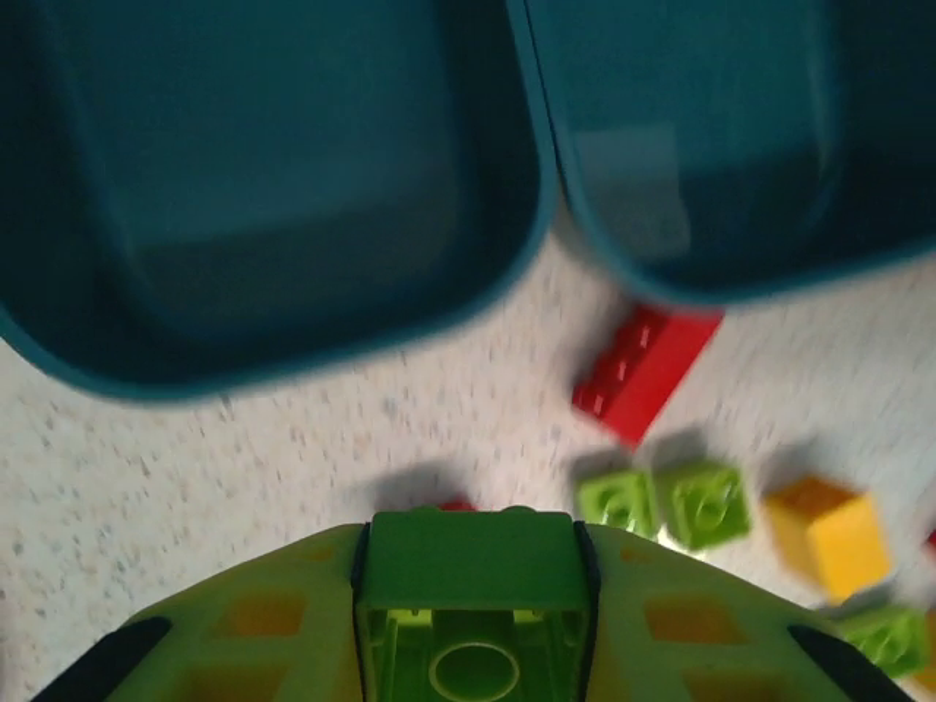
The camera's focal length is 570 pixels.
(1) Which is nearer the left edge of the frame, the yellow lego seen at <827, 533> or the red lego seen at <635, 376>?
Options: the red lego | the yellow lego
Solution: the red lego
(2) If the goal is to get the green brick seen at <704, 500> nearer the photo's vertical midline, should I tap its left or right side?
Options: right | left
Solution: right
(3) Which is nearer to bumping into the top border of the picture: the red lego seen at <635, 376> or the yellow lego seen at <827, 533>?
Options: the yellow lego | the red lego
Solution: the red lego
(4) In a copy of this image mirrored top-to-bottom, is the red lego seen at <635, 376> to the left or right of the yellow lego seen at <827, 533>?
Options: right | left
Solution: left
